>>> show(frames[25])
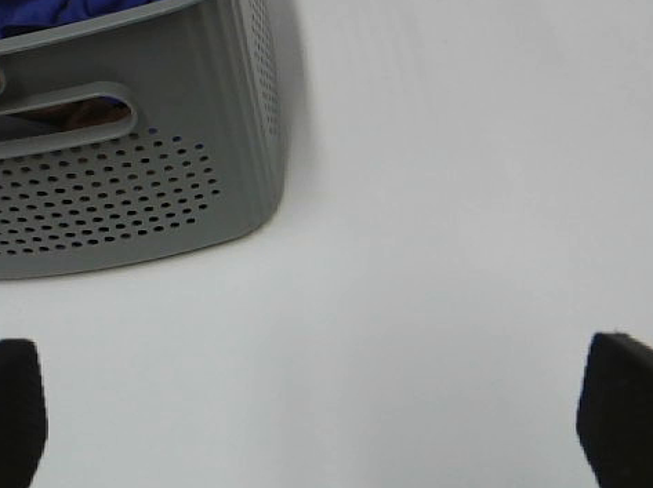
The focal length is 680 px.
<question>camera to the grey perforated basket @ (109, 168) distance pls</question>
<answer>14.6 inches</answer>
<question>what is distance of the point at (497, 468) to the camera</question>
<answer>14.0 inches</answer>
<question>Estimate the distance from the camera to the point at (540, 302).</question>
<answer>16.1 inches</answer>
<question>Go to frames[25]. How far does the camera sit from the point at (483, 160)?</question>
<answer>18.9 inches</answer>
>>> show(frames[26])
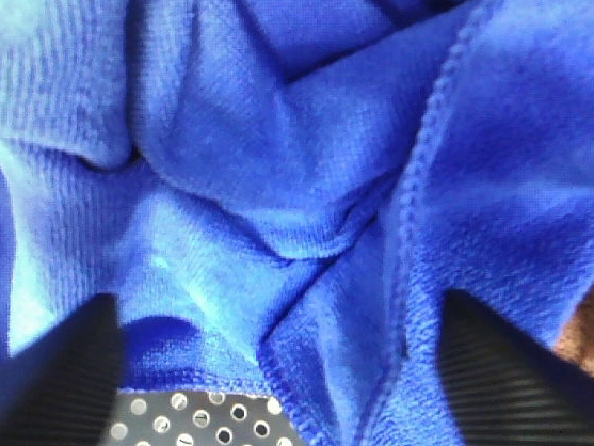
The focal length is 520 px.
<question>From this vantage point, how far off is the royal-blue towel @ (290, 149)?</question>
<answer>4.3 inches</answer>
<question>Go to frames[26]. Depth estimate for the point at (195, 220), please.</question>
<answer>5.0 inches</answer>
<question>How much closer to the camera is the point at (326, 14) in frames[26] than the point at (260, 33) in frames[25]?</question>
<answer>12.7 inches</answer>
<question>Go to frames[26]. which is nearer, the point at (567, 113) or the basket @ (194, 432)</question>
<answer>The point at (567, 113)</answer>
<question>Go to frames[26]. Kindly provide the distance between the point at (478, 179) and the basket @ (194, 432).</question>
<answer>5.3 inches</answer>
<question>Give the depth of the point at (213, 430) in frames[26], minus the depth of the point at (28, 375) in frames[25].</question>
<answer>3.1 inches</answer>
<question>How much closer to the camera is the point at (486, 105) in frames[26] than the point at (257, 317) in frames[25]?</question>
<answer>12.7 inches</answer>
